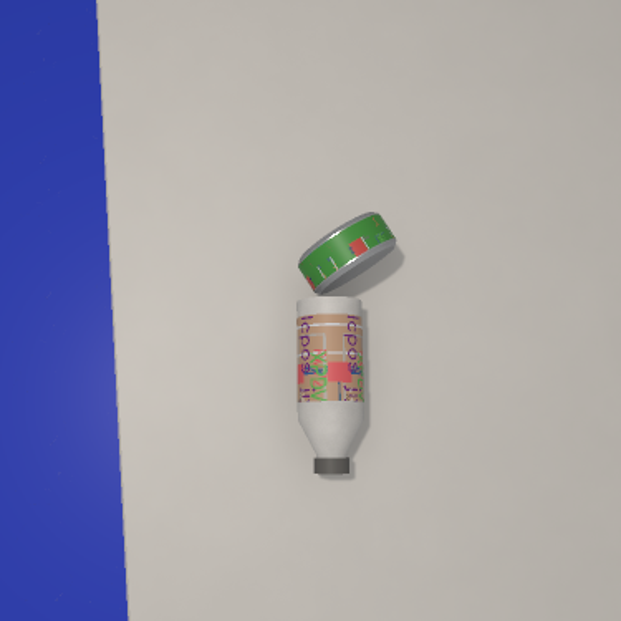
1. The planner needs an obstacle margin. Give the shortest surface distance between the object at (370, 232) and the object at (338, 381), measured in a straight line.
Around 5 mm
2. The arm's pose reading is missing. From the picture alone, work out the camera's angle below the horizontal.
Around 79 deg
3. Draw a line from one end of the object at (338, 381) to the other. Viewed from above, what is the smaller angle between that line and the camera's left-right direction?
Around 89 deg
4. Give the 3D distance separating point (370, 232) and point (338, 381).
Around 126 mm
